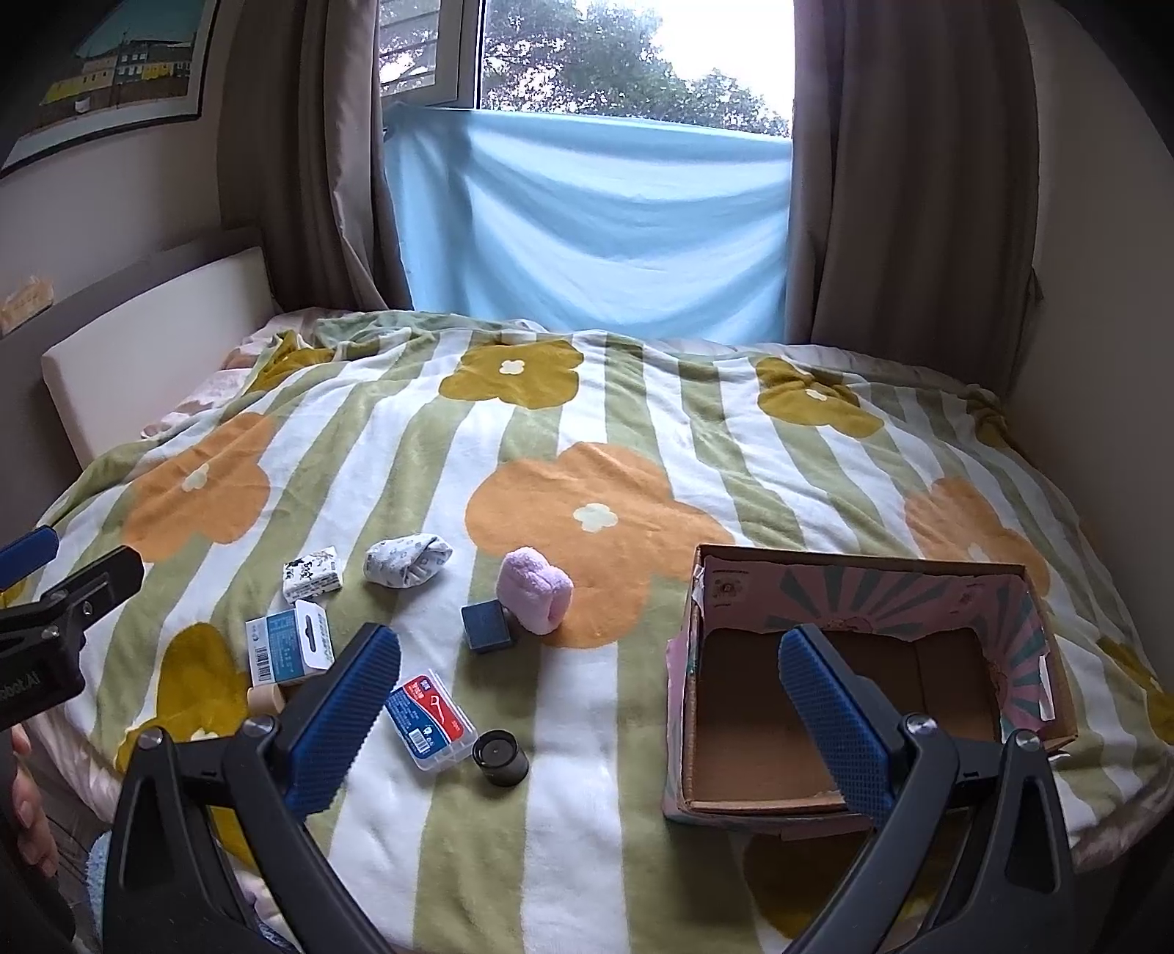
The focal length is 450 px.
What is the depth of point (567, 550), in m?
0.44
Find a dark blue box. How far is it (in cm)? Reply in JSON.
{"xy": [485, 624], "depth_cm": 35.6}
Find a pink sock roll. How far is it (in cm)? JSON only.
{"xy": [535, 589], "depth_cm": 33.3}
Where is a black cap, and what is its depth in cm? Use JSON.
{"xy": [501, 758], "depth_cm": 28.1}
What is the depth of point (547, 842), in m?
0.24
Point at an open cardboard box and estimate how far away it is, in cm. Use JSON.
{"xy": [872, 573], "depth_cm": 28.0}
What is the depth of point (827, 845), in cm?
21.4
